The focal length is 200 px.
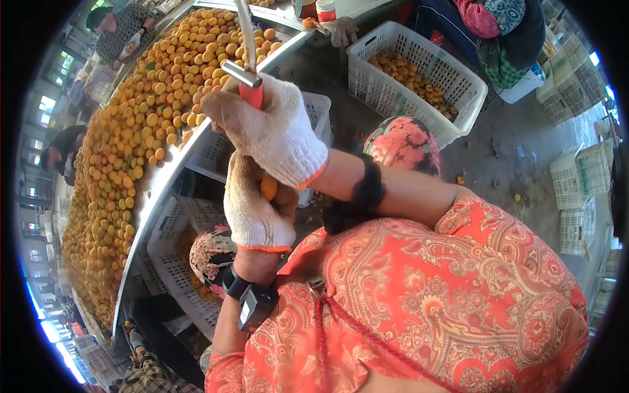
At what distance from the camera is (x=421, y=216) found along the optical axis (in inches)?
8.76

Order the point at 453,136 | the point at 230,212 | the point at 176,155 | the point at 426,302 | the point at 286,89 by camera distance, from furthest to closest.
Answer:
1. the point at 453,136
2. the point at 176,155
3. the point at 230,212
4. the point at 286,89
5. the point at 426,302

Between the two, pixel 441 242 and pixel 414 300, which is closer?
pixel 414 300

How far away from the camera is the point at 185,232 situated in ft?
2.767

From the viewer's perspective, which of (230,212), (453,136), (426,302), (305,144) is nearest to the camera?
(426,302)

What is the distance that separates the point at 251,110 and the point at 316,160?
72 mm

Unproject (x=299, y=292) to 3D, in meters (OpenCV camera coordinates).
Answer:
(-0.024, 0.107, 0.198)

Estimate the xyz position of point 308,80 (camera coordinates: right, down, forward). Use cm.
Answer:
(-6.7, -57.3, 90.5)

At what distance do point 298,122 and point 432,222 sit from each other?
19.6 cm

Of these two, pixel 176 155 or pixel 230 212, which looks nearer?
pixel 230 212

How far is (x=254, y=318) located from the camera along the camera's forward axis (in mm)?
177

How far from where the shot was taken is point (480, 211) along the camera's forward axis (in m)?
0.167

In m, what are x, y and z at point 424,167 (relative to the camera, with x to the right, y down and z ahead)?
(0.187, -0.047, 0.330)

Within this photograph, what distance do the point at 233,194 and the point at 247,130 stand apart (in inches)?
3.24

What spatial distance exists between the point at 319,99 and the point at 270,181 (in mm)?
472

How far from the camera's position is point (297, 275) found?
0.234 meters

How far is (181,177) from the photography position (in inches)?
30.09

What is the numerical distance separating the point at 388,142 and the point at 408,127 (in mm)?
47

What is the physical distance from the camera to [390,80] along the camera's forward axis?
0.569m

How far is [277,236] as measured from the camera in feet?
0.678

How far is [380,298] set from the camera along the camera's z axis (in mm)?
143

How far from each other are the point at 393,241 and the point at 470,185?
88.0cm
